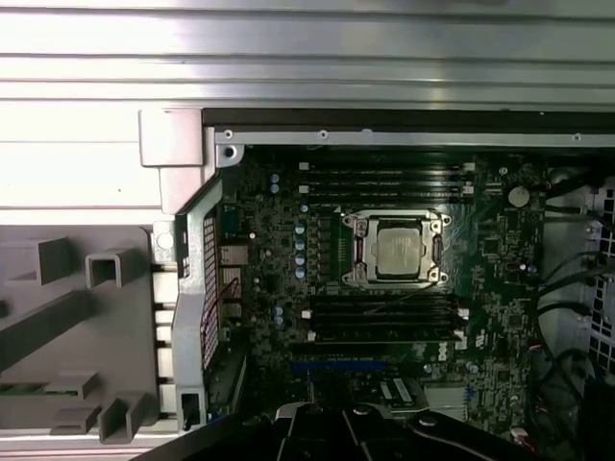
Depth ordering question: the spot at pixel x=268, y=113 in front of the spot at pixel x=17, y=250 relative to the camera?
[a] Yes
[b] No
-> a
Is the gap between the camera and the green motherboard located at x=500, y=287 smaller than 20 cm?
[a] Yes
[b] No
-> b
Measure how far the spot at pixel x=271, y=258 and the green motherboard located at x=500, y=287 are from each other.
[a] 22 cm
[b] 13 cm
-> a
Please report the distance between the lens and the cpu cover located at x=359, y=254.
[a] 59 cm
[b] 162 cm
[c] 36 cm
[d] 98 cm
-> c
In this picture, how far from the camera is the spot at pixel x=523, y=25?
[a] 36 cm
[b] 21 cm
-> a
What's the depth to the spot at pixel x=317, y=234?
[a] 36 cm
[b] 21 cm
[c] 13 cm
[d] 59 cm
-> a
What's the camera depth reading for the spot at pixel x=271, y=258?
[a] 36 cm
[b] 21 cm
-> a
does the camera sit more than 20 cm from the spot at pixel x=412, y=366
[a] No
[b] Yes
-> b
